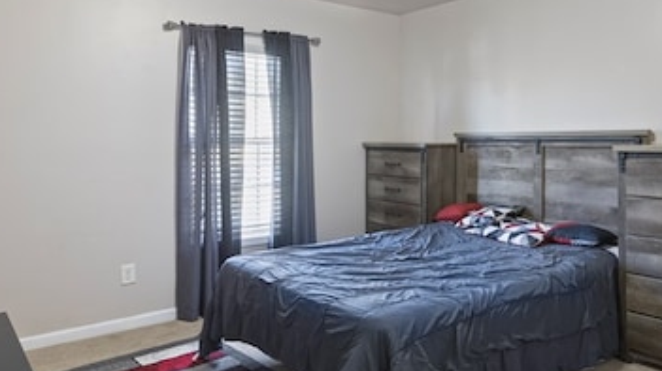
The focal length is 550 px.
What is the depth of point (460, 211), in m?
4.08
